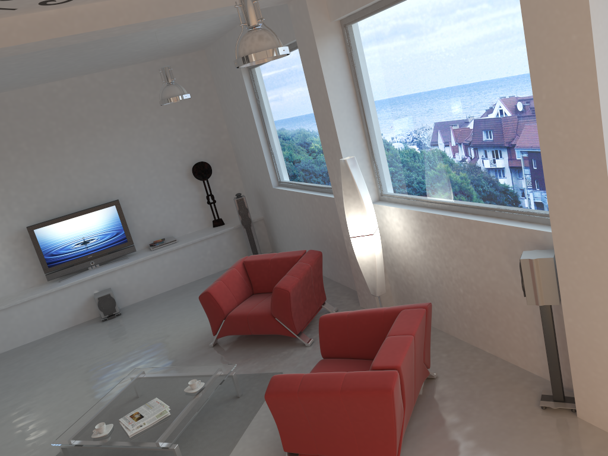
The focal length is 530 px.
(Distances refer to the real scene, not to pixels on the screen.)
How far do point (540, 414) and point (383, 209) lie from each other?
2336 millimetres

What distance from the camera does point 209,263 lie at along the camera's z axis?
8.60m

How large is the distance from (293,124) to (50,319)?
14.9 feet

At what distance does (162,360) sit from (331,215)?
8.42 feet

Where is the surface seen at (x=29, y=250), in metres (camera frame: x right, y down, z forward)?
(-4.19, 0.35, 8.03)

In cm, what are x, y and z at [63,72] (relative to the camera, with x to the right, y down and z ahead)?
(-331, -214, 726)

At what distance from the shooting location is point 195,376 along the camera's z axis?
15.5ft

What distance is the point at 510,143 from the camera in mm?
3647

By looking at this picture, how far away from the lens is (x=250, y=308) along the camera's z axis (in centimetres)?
566

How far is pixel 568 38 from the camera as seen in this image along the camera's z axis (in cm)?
265

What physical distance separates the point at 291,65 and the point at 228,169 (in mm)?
3212

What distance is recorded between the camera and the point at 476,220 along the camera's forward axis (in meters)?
4.03

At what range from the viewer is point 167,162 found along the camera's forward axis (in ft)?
28.6

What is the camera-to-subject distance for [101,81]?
814cm

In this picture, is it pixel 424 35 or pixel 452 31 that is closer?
pixel 452 31

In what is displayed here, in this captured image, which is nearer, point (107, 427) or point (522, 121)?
point (522, 121)

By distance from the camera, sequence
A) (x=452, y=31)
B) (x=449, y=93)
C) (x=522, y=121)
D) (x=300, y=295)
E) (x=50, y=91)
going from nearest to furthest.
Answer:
(x=522, y=121) < (x=452, y=31) < (x=449, y=93) < (x=300, y=295) < (x=50, y=91)

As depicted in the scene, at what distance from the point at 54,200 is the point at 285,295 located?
4.75 m

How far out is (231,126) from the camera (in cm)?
879

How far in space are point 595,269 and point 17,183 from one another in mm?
7725

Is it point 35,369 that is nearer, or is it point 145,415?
point 145,415

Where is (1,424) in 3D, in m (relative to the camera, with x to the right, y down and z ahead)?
(-3.10, 2.01, 5.39)

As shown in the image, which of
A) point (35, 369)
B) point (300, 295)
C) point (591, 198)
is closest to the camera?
point (591, 198)
